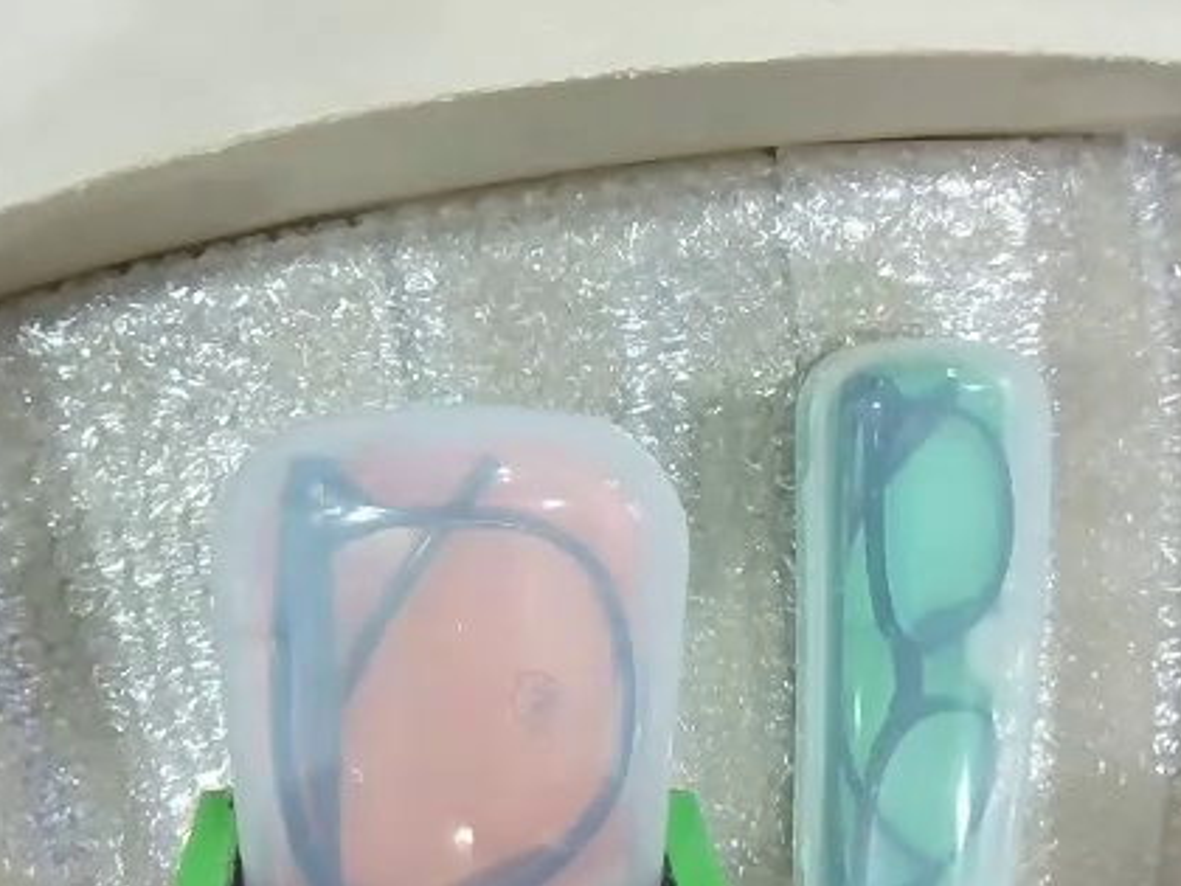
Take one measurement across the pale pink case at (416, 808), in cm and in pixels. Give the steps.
Actual size ≈ 5.6 cm
Edge pixels: (237, 808), (665, 808)
Size in the image = 665 - 237 = 428 px
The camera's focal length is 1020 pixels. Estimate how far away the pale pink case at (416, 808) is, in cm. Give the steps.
Depth = focal length · actual size / size in the image = 1020 · 5.6 / 428 = 13.3 cm
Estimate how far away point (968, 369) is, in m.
0.22
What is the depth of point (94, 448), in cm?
23.2
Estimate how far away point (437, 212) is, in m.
0.22
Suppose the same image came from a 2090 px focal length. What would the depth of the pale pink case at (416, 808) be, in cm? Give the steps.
Depth = focal length · actual size / size in the image = 2090 · 5.6 / 428 = 27.3 cm
